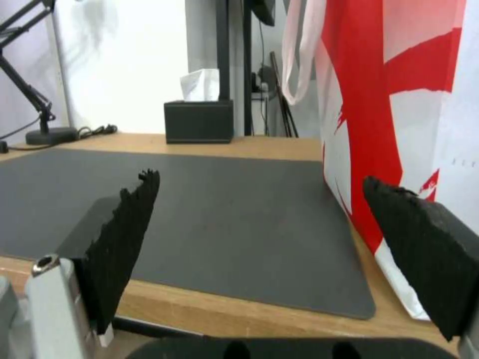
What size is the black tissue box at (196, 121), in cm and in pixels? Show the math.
Real span ≈ 20.9 cm
Edges: (165, 122), (233, 121)
Apparent span = √((233 - 165)² + (122 - 121)²) = 68 px
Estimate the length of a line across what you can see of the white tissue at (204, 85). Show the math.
Real span ≈ 12.0 cm
Edges: (181, 85), (219, 85)
Apparent span = 219 - 181 = 38 px
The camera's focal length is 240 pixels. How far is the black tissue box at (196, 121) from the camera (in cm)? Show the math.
Distance = focal length · real span / apparent span = 240 · 20.9 / 68 = 73.8 cm
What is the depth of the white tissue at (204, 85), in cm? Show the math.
Distance = focal length · real span / apparent span = 240 · 12.0 / 38 = 75.8 cm
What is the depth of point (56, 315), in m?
0.06
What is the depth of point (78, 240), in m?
0.08
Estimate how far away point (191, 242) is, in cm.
30.3
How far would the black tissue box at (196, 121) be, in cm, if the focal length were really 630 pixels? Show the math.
Distance = focal length · real span / apparent span = 630 · 20.9 / 68 = 193.6 cm
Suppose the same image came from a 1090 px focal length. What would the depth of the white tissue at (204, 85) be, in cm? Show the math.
Distance = focal length · real span / apparent span = 1090 · 12.0 / 38 = 344.2 cm
